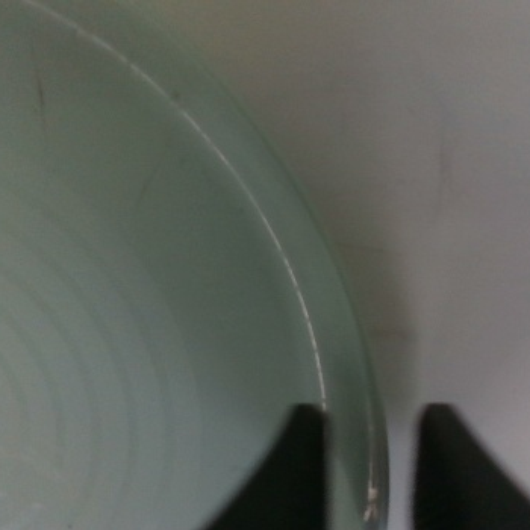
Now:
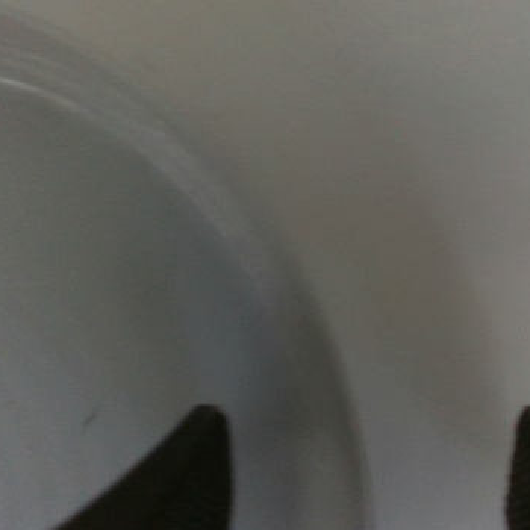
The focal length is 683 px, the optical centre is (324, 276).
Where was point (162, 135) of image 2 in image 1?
out of view
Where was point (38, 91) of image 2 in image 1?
out of view
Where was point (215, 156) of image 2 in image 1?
out of view
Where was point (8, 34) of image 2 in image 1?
out of view
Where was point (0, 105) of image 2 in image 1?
out of view
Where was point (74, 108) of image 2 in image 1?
out of view
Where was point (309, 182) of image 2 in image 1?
out of view
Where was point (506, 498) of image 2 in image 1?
on the gripper
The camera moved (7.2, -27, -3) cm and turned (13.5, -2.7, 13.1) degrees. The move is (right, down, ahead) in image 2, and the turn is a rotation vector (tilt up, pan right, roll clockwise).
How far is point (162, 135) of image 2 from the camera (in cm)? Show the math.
Match in image 1: out of view, so can't triangulate
Depth ≈ 13.5 cm
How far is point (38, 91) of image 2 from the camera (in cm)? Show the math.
Match in image 1: out of view, so can't triangulate
Depth ≈ 13.9 cm
